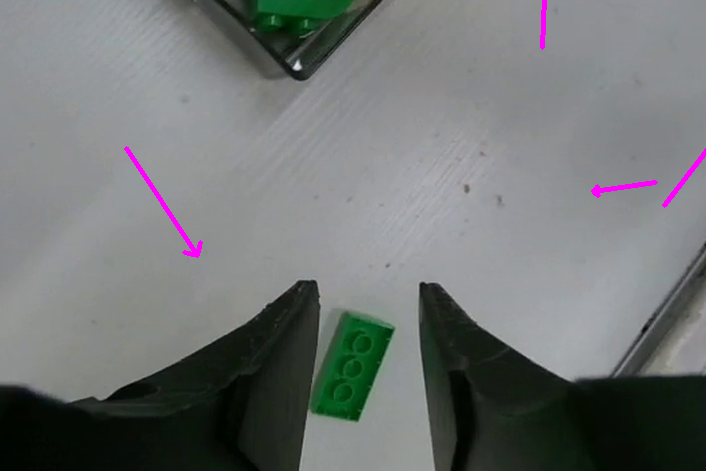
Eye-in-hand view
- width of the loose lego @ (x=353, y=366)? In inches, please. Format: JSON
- {"value_in": 1.4}
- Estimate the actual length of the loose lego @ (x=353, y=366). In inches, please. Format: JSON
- {"value_in": 2.7}
